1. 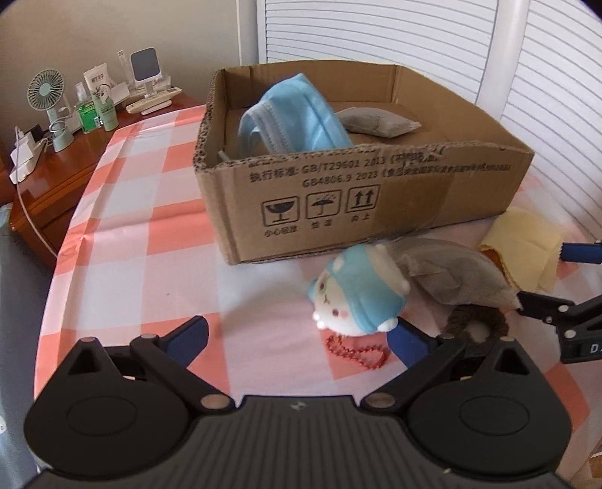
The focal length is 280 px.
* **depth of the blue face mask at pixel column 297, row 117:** 0.158m
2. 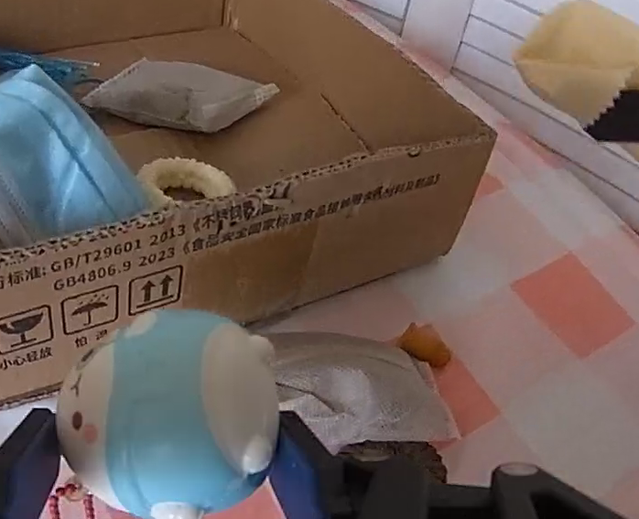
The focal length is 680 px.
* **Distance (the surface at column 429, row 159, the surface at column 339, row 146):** 0.101m
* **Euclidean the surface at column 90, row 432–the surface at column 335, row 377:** 0.129m
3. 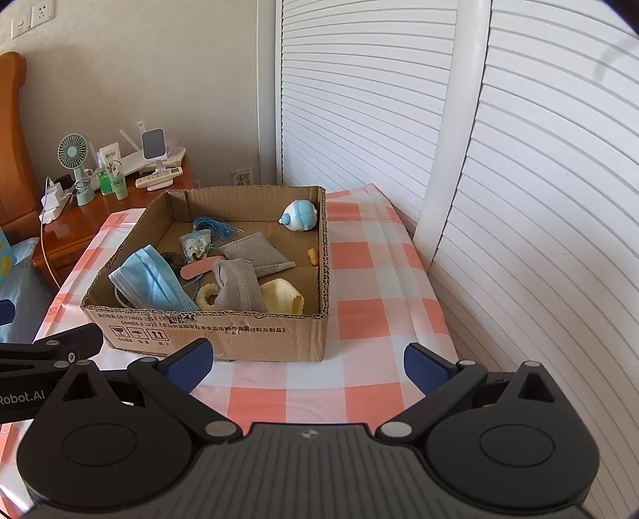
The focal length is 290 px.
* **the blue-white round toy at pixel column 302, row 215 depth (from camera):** 0.408m
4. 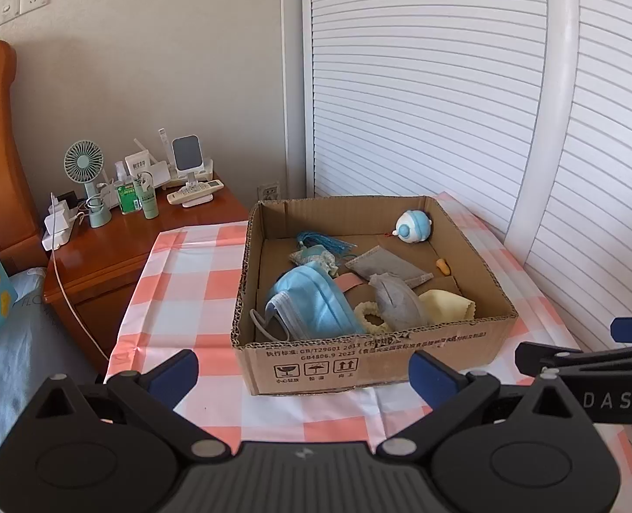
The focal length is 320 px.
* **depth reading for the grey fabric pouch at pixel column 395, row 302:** 0.306m
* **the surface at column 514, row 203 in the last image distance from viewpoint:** 0.486m
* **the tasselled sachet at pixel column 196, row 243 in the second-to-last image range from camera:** 0.375m
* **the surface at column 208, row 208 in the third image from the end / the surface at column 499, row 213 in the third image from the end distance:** 0.215m
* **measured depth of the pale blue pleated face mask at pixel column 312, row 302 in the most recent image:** 0.276m
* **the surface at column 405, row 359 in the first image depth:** 0.112m
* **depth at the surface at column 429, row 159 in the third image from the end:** 0.275m
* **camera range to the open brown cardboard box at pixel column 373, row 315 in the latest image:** 0.336m
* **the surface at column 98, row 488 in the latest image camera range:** 0.037m
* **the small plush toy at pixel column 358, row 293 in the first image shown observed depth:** 0.130m
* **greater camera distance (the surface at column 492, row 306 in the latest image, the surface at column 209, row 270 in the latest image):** the surface at column 209, row 270 in the latest image
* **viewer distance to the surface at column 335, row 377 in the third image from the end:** 0.240m
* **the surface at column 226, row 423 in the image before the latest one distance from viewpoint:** 0.057m
